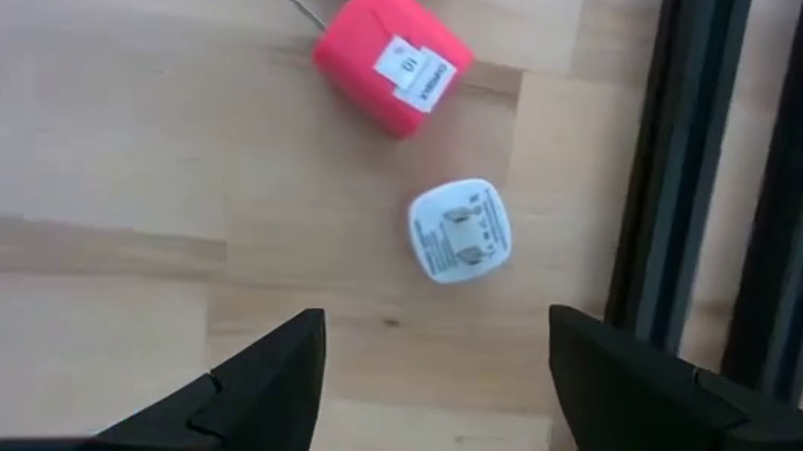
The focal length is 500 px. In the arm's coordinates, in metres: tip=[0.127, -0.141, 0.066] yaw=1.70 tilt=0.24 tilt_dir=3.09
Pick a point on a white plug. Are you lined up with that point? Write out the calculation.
White plug: pixel (461, 232)
Where the gripper would land: (419, 273)
Gap right in the picture ≈ 0.011 m
Gap up in the picture ≈ 0.019 m
Picture right, in the arm's axes = (cos(yaw), sin(yaw)) = (cos(1.70), sin(1.70)) = (-0.129, 0.992)
Picture up, in the arm's axes = (-sin(yaw), cos(yaw)) = (-0.992, -0.129)
Move = gap right × picture right + gap up × picture up = 0.011 × (-0.129, 0.992) + 0.019 × (-0.992, -0.129) = (-0.020, 0.008) m
New position = tip + move = (0.127, -0.141) + (-0.020, 0.008) = (0.107, -0.133) m
Length of the move = √((-0.020)² + 0.008²) = 0.022 m
Lined up (within 0.02 m)? 0.022 ≥ 0.02, so no
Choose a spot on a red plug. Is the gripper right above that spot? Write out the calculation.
Red plug: pixel (392, 54)
Where the gripper would land: (419, 273)
Gap right in the picture ≈ -0.011 m
Gap up in the picture ≈ 0.070 m
Picture right, in the arm's axes = (cos(yaw), sin(yaw)) = (cos(1.70), sin(1.70)) = (-0.129, 0.992)
Picture up, in the arm's axes = (-sin(yaw), cos(yaw)) = (-0.992, -0.129)
Move = gap right × picture right + gap up × picture up = -0.011 × (-0.129, 0.992) + 0.070 × (-0.992, -0.129) = (-0.068, -0.020) m
New position = tip + move = (0.127, -0.141) + (-0.068, -0.020) = (0.059, -0.161) m
Length of the move = √((-0.068)² + (-0.020)²) = 0.071 m
Lined up (within 0.02 m)? 0.071 ≥ 0.02, so no
